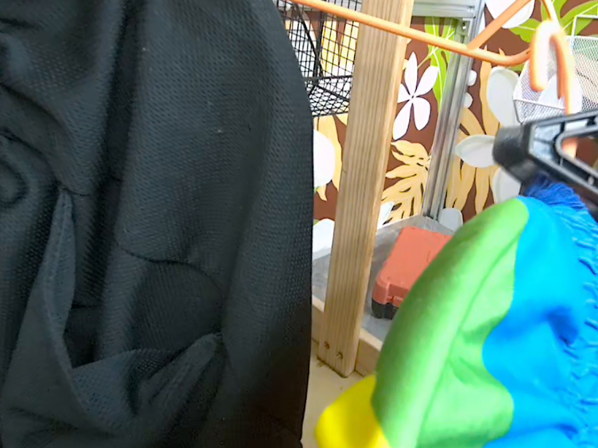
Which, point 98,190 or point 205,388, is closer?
point 98,190

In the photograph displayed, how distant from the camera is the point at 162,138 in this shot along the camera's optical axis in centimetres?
17.1

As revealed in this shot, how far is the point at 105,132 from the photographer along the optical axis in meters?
0.17

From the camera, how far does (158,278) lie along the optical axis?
0.20 metres

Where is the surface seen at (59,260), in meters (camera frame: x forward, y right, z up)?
(0.180, -0.080, -0.011)

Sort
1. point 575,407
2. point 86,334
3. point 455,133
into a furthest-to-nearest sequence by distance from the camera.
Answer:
point 455,133, point 86,334, point 575,407

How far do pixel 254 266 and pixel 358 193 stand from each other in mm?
321

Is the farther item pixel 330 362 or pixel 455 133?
pixel 455 133

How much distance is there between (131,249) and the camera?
189 mm

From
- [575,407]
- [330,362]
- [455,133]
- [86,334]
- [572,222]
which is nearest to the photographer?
[575,407]

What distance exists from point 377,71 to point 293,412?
30.7 cm

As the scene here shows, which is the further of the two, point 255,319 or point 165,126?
point 255,319

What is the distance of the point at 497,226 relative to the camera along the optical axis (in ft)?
0.44

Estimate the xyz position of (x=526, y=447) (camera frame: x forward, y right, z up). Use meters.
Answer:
(0.129, 0.062, -0.056)

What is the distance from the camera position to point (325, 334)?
598mm

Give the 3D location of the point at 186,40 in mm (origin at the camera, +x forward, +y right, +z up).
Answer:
(160, -35, 55)

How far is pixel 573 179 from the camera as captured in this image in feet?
0.63

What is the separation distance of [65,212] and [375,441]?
0.461 feet

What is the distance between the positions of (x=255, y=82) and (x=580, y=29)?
75.3 cm

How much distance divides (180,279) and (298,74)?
91 millimetres

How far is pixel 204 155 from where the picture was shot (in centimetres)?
18.0

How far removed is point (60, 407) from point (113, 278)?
1.69 inches

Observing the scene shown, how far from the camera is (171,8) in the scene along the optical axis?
0.16 metres
